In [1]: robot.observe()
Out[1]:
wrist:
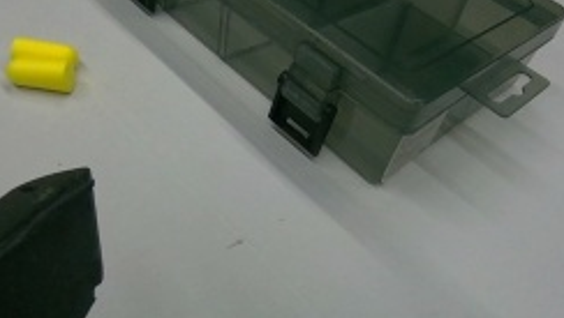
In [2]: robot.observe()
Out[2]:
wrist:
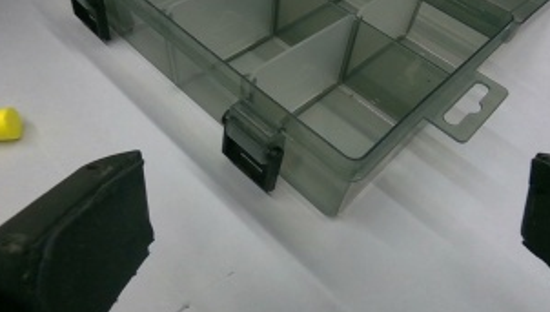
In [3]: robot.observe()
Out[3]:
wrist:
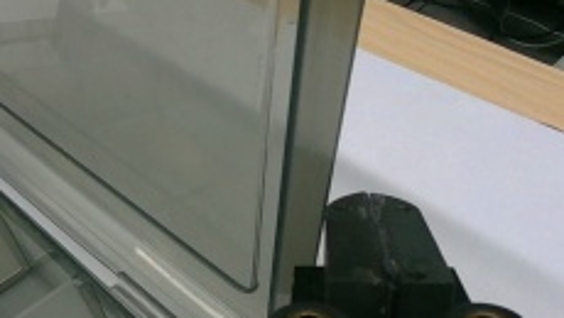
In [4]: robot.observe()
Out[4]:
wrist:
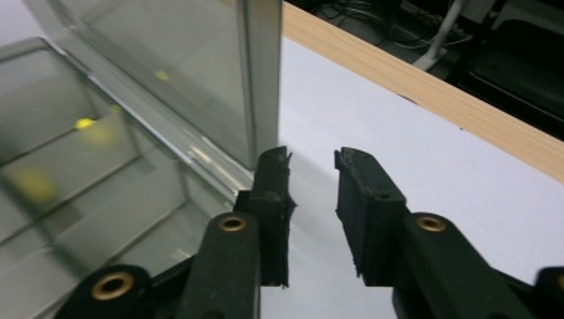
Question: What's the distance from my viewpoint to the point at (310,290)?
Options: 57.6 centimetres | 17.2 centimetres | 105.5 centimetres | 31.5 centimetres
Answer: 17.2 centimetres

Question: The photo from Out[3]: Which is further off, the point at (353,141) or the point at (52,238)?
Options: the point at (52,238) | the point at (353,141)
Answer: the point at (353,141)

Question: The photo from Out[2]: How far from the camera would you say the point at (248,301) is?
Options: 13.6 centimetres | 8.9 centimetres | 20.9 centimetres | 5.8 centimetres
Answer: 13.6 centimetres

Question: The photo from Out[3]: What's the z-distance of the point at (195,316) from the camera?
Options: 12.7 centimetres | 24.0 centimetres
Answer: 12.7 centimetres

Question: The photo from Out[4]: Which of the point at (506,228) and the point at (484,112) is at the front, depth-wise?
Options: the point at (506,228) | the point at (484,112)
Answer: the point at (506,228)

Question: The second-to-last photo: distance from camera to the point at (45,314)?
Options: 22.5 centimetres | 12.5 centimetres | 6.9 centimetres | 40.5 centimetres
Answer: 12.5 centimetres

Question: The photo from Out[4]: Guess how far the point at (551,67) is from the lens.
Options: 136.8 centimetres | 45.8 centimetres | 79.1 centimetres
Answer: 79.1 centimetres

